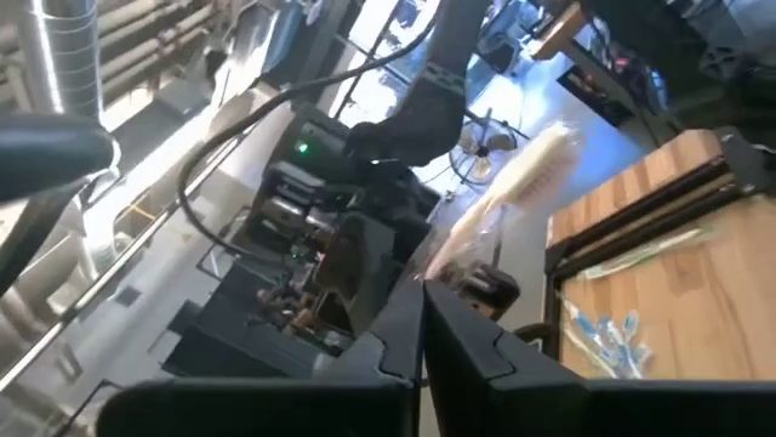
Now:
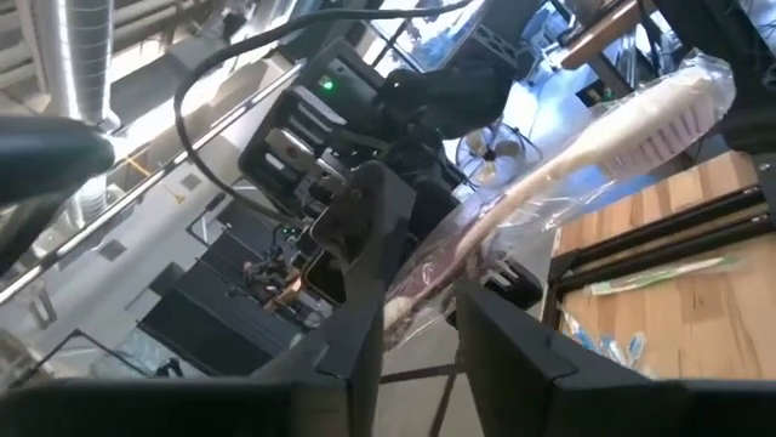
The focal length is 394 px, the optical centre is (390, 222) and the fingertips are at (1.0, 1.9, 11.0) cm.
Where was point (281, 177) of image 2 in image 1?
[280, 237]
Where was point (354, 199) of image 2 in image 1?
[343, 246]
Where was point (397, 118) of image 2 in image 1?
[367, 163]
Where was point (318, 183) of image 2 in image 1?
[311, 236]
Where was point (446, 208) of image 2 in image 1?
[422, 233]
